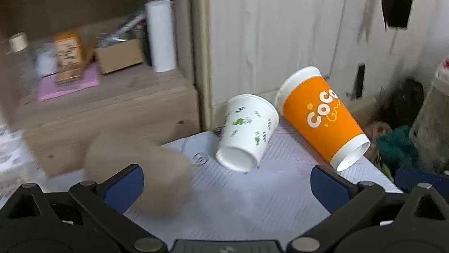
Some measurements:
Operator: Given a 0.025 m finger opening, is the white paper cup at (252, 118) narrow enough?
[A] No
[B] Yes
Robot: A
Operator: how far and which way, in camera directions (left/right, up/down, forward/back), is the white paper cup at (252, 118) from the orange paper cup at (306, 100)?
[A] right by 0.075 m / up by 0.022 m / back by 0.021 m
[B] left by 0.075 m / down by 0.022 m / back by 0.021 m
[C] left by 0.075 m / up by 0.022 m / back by 0.021 m
[D] right by 0.075 m / down by 0.022 m / back by 0.021 m
Robot: B
